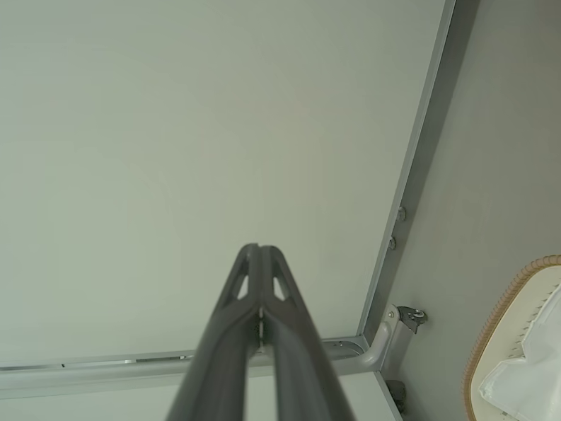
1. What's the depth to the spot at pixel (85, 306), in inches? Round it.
It's 32in away.
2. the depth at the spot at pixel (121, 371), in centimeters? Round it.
Roughly 81cm.
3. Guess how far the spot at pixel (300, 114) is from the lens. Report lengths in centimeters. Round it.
About 70cm.
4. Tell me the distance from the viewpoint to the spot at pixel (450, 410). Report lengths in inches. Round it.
The spot at pixel (450, 410) sits about 30in away.
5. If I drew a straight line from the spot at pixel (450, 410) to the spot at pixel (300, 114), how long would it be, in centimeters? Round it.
Somewhere around 71cm.
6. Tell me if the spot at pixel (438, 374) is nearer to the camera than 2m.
Yep
